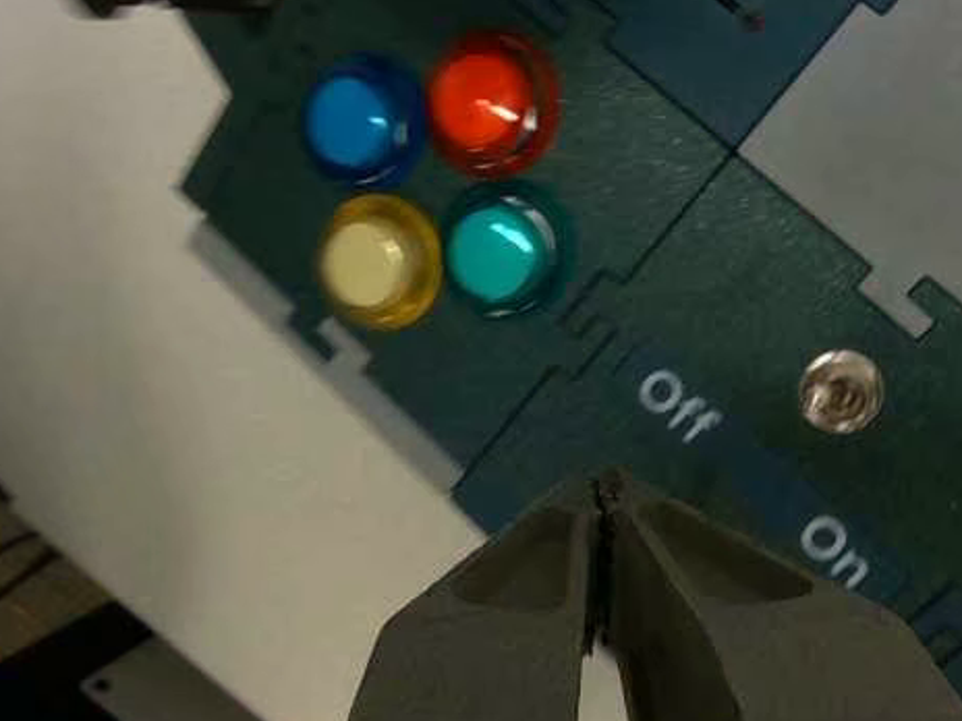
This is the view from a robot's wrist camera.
Can you estimate how wide the toggle actually is?
Answer:
It measures about 17 mm.
What's the depth of the toggle in this frame?
Answer:
Somewhere near 188 mm.
